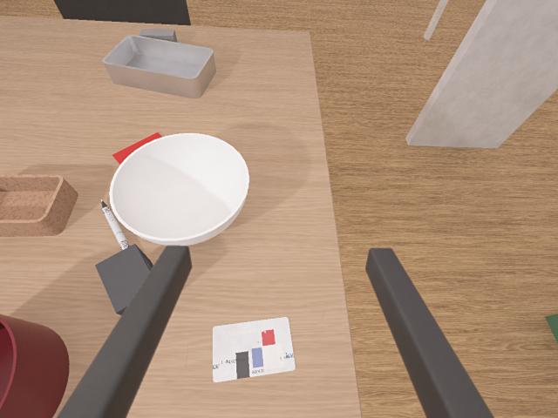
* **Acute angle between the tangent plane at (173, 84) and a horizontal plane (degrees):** 90
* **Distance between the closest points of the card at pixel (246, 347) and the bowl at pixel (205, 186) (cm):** 9.5
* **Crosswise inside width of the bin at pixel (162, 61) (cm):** 9.6
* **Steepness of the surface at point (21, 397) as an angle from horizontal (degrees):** 90
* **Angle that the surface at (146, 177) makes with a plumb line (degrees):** 29
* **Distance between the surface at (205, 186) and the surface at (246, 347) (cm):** 22.3
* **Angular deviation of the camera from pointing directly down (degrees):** 32
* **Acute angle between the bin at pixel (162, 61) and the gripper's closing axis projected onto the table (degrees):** 12
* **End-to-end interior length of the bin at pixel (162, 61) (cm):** 17.3
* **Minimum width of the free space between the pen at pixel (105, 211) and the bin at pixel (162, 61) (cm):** 24.9
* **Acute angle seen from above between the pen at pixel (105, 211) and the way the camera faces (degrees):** 42
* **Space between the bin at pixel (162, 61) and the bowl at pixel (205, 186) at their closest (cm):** 17.0
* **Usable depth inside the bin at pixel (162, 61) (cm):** 3.6
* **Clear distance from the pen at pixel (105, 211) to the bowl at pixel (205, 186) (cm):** 3.2
